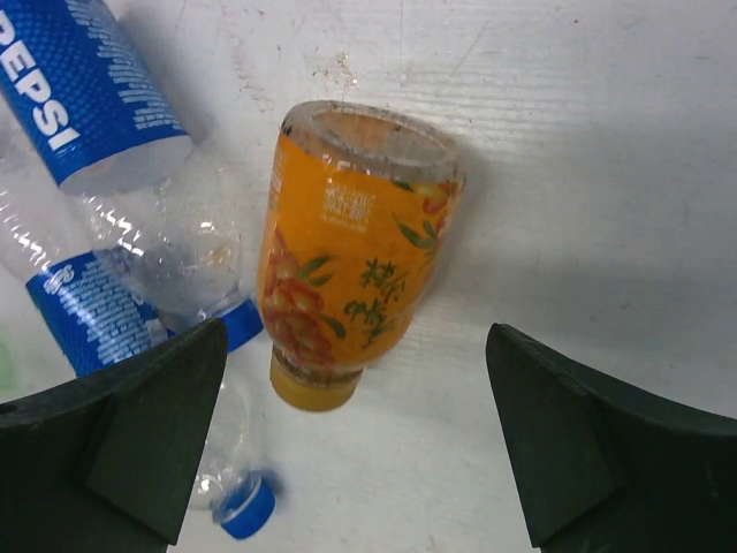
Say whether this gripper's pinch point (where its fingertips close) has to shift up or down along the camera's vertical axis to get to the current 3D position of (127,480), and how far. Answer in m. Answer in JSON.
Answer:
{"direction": "down", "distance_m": 0.021}

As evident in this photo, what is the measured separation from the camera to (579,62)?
159mm

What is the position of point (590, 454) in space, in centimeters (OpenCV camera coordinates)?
(4.1, 3.3, 8.2)

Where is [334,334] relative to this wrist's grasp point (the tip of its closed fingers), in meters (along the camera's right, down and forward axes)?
(-0.008, 0.001, 0.002)

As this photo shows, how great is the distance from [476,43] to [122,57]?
147 millimetres

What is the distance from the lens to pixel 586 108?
162 millimetres

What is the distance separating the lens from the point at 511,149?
174mm

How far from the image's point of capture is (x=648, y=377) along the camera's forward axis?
175mm

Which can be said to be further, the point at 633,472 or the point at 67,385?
the point at 67,385

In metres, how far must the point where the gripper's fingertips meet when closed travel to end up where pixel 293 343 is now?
0.026

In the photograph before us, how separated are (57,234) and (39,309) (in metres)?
0.036

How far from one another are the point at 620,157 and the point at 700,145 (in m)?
0.024

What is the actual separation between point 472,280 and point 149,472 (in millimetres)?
138

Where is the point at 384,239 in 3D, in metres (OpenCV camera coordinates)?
(0.005, -0.010, 0.133)

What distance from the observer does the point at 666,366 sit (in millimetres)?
172

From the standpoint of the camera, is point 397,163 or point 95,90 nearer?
point 397,163

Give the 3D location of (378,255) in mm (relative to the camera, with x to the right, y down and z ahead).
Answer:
(4, -6, 136)

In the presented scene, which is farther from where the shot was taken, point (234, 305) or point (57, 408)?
point (234, 305)

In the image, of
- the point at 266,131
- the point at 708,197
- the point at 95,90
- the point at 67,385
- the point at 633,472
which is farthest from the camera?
the point at 266,131

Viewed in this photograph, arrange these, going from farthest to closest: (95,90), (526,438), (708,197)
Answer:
(95,90) > (708,197) > (526,438)

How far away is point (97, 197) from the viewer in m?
0.183

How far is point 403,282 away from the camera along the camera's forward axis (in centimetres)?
14.5

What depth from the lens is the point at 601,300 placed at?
0.175 m

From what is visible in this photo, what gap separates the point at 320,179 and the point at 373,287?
0.124 ft

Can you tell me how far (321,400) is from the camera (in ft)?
0.617

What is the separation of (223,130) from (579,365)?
185mm

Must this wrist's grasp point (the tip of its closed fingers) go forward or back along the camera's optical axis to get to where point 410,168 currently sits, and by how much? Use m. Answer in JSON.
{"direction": "back", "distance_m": 0.022}
